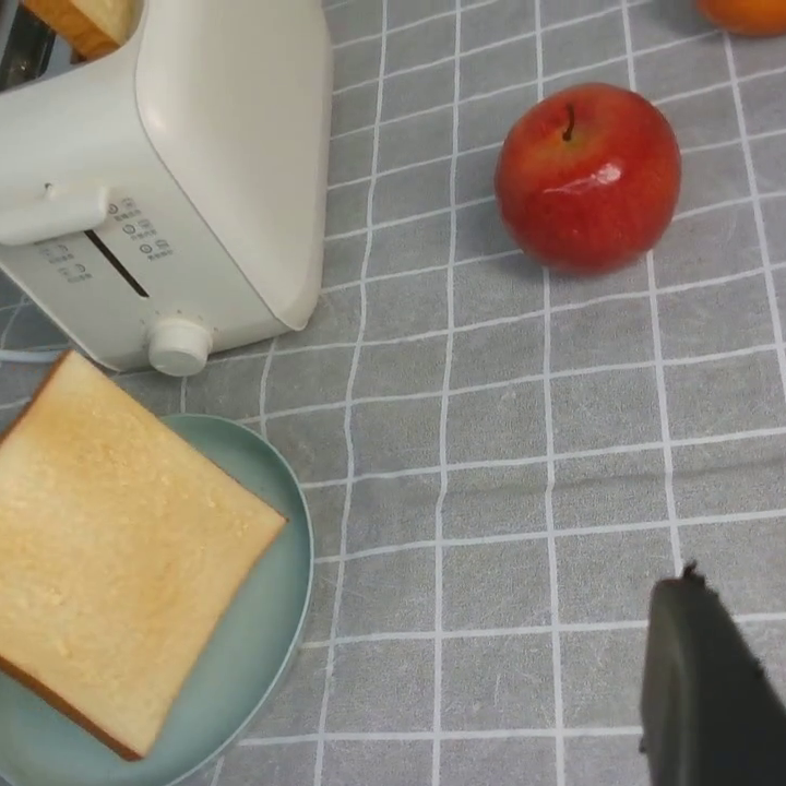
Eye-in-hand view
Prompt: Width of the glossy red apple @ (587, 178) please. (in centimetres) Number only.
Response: 8.2

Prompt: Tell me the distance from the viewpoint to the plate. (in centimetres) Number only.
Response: 45.1

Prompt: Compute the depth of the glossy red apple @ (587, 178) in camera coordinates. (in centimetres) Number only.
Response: 43.1

